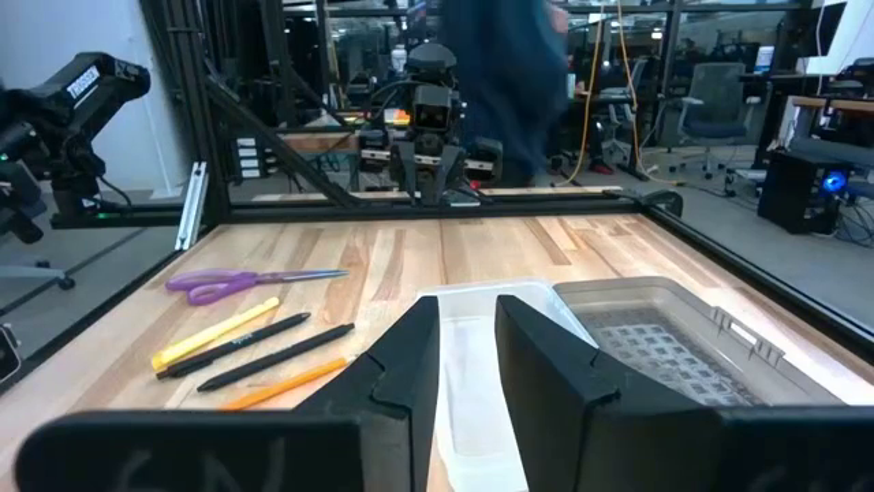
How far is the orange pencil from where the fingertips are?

Around 30.5 cm.

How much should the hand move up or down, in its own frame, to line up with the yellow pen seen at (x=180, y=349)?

Down by 17.7 cm.

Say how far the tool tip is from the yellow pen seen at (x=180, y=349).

Around 39.2 cm.

